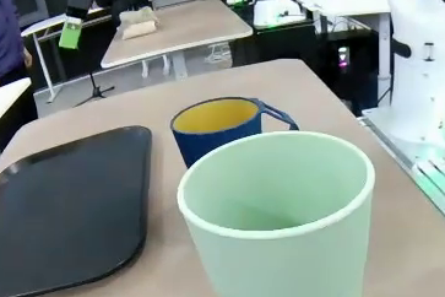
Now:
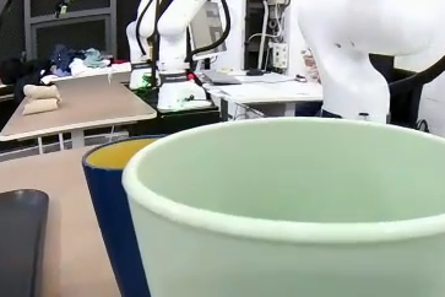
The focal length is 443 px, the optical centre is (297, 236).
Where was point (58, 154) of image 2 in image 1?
[158, 86]
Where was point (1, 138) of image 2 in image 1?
[103, 65]
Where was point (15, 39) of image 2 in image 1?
out of view
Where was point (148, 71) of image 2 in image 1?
out of view
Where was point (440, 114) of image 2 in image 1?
out of view
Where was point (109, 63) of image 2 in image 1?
out of view
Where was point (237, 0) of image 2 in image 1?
out of view
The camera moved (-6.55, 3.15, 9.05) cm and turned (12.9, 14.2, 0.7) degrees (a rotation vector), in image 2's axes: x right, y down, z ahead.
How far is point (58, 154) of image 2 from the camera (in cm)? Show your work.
Match in image 1: (158, 86)
Lens distortion: too large to triangulate
Depth ~ 66.7 cm
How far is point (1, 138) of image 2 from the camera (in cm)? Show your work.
Match in image 1: (103, 65)
Lens distortion: too large to triangulate
Depth ~ 129.7 cm
